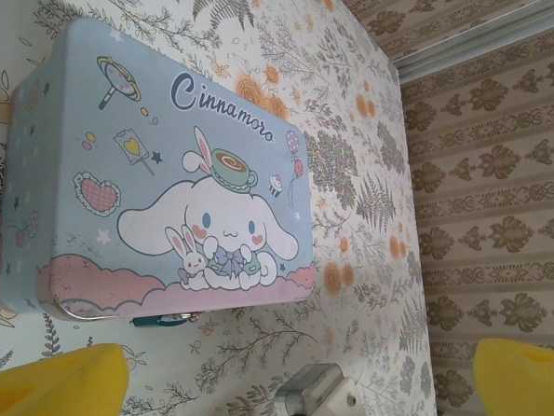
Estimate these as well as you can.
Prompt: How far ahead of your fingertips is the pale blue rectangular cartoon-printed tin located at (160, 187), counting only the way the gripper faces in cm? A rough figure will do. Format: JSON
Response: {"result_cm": 9}

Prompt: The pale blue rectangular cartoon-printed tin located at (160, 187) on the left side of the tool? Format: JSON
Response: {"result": true}

